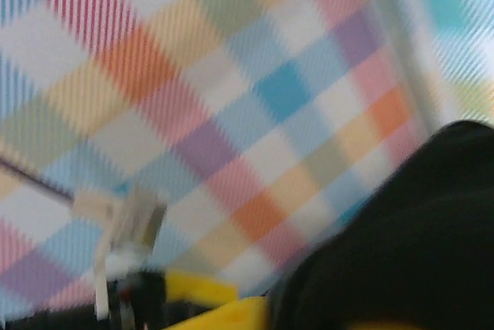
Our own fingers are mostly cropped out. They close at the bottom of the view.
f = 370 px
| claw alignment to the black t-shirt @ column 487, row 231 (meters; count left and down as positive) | -0.033, -0.035 |
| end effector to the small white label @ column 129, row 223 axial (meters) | 0.116 |
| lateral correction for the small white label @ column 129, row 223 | left |
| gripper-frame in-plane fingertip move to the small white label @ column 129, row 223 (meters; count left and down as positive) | 0.101, 0.049 |
